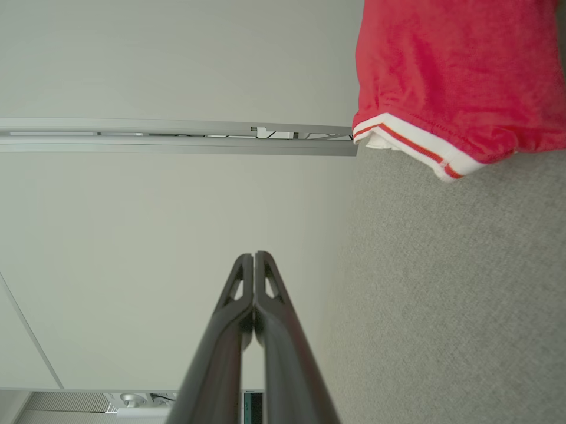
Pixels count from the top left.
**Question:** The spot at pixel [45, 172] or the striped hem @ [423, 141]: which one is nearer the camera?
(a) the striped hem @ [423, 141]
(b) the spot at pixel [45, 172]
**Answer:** a

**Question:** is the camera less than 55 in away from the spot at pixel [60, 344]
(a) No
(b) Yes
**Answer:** b

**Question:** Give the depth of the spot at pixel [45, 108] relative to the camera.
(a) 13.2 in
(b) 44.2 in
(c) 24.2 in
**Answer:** c

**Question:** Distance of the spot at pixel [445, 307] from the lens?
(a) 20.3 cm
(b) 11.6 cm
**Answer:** a

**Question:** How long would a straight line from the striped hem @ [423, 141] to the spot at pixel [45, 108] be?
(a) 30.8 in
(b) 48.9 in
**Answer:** a

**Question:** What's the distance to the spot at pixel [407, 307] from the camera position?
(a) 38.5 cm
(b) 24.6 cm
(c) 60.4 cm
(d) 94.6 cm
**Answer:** b

